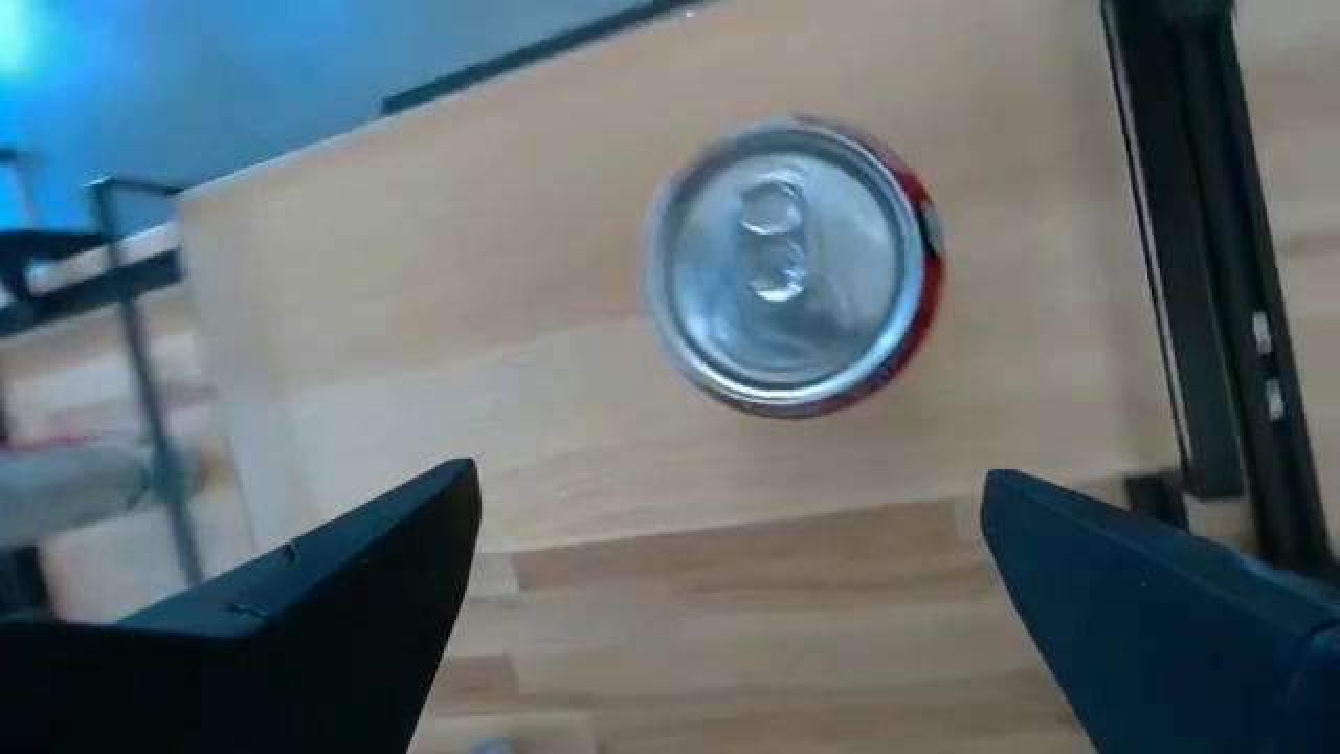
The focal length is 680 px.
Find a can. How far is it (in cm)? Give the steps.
Pixel: (792, 264)
Opposite edges: (643, 268), (943, 268)
Apparent span = 943 - 643 = 300 px
Actual span ≈ 6.0 cm
Distance = focal length · actual span / apparent span = 680 · 6.0 / 300 = 13.6 cm
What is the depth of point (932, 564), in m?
0.389
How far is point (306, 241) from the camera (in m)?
0.306
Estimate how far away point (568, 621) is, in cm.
45.9
